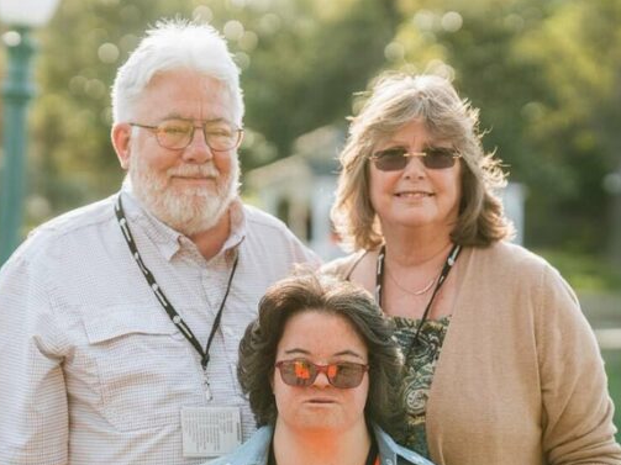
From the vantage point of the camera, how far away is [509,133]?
91.0ft

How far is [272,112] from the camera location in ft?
109

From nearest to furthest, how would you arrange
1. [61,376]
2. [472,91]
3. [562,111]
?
[61,376] < [472,91] < [562,111]

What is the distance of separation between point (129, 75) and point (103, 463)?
3.55 feet

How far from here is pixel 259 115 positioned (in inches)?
1278

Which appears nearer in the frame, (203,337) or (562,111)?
(203,337)

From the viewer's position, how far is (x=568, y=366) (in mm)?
2943

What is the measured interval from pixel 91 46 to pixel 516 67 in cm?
1042

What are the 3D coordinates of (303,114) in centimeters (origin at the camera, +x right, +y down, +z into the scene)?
(-22, -357, 3318)

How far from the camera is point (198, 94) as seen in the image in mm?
3097

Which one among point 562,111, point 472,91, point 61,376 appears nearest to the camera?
point 61,376

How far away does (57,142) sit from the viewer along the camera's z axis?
115 ft

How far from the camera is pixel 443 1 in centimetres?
2863

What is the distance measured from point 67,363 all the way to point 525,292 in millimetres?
1247

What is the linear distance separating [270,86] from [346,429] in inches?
1169

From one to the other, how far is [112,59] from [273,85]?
20.0ft

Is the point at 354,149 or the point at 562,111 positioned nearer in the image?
the point at 354,149

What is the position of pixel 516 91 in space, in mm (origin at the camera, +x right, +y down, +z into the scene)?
(5186, -3541, 27738)

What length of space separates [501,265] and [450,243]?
0.19 meters

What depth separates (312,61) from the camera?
32.9 metres

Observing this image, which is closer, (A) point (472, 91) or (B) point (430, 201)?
(B) point (430, 201)

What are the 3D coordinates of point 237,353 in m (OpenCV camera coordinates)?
(-0.20, 0.34, 3.06)

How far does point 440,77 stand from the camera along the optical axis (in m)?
3.28
